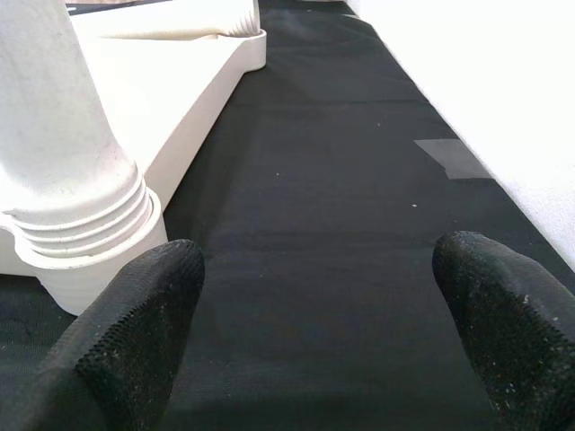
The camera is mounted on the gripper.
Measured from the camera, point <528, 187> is 8.2 in away.
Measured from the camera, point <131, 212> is 5.6 in away.
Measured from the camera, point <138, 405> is 2.6 in away.
